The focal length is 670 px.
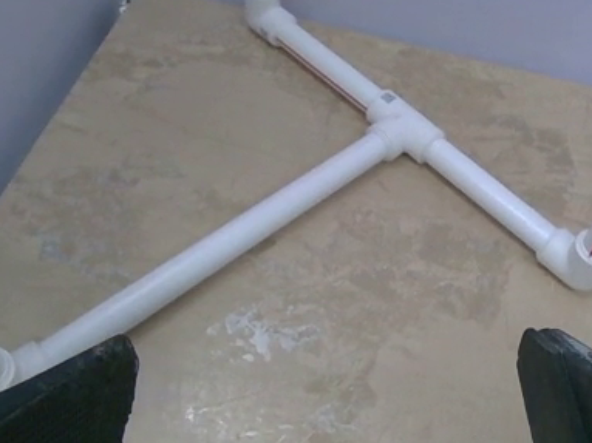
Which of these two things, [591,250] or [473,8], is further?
[473,8]

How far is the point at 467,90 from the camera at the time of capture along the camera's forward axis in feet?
2.048

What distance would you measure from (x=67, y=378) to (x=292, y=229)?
16.25 inches

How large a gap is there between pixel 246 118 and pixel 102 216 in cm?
15.0

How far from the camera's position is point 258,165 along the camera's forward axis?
55.9 cm

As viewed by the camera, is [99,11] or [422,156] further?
[99,11]

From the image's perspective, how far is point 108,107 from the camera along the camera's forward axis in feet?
1.942

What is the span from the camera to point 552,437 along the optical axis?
0.118 meters

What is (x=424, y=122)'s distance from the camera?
549 mm

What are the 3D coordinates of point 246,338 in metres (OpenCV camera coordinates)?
(-0.033, 0.081, 0.466)

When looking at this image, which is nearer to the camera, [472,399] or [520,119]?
[472,399]

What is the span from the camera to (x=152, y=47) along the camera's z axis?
2.095ft

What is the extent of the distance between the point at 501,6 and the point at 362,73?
0.144 meters

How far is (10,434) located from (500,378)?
413 mm

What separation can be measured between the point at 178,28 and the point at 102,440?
1.923 ft

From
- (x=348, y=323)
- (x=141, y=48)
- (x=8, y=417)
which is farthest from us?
(x=141, y=48)

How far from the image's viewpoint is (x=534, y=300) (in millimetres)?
491

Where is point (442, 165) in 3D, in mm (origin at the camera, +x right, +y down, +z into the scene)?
(122, -46, 539)

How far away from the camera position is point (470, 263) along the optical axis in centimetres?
50.9

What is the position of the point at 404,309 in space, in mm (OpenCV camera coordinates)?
(81, 65, 484)

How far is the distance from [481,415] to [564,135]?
0.961ft

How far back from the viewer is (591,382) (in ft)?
0.343

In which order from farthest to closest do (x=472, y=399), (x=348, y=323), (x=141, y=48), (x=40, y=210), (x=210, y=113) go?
(x=141, y=48)
(x=210, y=113)
(x=40, y=210)
(x=348, y=323)
(x=472, y=399)
